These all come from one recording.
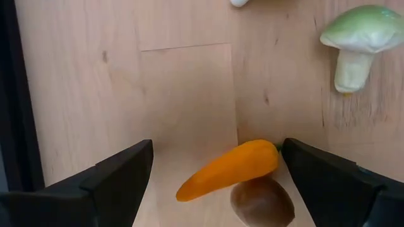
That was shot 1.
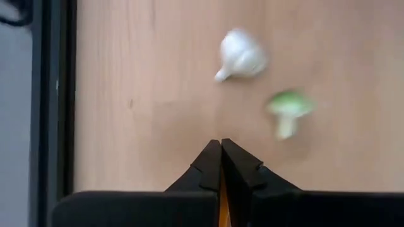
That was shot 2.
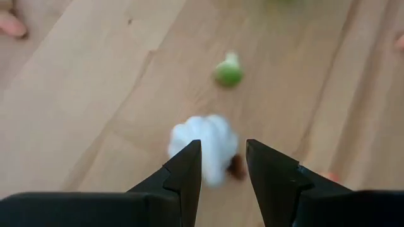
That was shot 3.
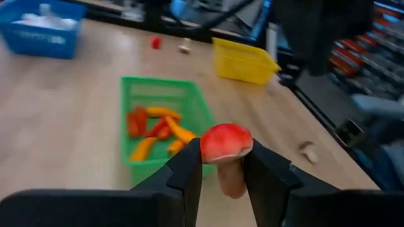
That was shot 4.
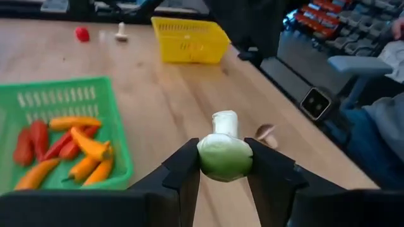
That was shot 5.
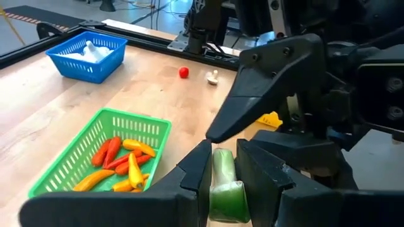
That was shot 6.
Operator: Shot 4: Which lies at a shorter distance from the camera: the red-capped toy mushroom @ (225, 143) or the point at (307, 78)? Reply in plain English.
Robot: The red-capped toy mushroom @ (225, 143) is closest.
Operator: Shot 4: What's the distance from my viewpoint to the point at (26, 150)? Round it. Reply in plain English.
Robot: The camera is 22 cm from the point at (26, 150).
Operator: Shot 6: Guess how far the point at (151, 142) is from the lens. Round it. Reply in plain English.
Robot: It's roughly 33 cm from the lens.
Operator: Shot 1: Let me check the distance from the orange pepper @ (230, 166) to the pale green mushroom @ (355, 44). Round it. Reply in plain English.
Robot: Estimated: 7 cm.
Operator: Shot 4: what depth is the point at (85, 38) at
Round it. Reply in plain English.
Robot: Somewhere near 45 cm.
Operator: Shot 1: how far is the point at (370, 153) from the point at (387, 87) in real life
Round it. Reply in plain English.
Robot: roughly 3 cm
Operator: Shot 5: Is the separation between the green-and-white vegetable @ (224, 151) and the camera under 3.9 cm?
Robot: No
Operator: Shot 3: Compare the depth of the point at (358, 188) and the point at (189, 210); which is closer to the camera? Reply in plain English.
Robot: The point at (189, 210) is nearer.
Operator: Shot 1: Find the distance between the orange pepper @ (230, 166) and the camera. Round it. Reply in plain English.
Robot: Maybe 9 cm.
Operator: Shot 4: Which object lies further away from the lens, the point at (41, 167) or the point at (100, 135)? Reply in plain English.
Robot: It's the point at (100, 135).
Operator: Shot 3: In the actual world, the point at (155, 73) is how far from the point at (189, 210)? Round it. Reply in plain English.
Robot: It's about 15 cm.
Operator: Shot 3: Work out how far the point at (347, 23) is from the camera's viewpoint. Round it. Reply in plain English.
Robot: I'd estimate 26 cm.
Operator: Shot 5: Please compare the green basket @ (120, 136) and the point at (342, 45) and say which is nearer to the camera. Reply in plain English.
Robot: The nearer one is the green basket @ (120, 136).
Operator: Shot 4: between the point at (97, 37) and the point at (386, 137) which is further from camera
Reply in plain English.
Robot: The point at (386, 137), I'd say.
